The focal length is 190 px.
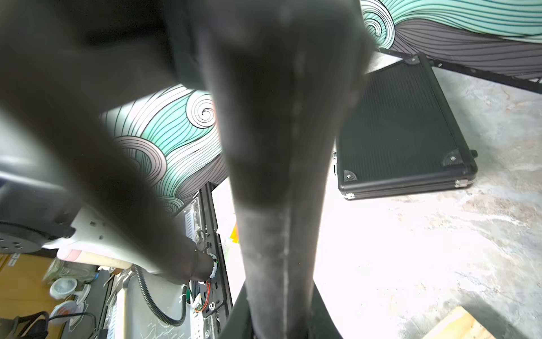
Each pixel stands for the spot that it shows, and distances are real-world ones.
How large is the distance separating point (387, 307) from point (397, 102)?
36.5 centimetres

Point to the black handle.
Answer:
(278, 205)

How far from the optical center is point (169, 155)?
0.610 metres

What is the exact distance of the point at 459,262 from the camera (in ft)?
0.925

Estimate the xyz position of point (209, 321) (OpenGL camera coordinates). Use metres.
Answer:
(-0.152, -0.327, -0.433)

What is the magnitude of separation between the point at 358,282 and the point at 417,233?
0.128 metres

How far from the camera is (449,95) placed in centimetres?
42.2

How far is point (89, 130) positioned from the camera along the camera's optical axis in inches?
2.61

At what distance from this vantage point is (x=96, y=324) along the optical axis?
643 millimetres

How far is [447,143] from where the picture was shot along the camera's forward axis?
32.0 cm

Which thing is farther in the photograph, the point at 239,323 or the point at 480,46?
the point at 480,46

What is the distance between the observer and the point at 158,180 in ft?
2.078

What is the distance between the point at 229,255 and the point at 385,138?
0.457 metres

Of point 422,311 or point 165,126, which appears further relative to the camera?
point 165,126

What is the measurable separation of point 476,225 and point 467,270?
6.6 centimetres

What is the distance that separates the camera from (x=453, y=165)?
29.9cm

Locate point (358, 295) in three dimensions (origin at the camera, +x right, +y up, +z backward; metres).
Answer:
(0.140, -0.203, -0.325)

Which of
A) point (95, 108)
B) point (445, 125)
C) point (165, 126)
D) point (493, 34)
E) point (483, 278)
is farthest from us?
point (165, 126)
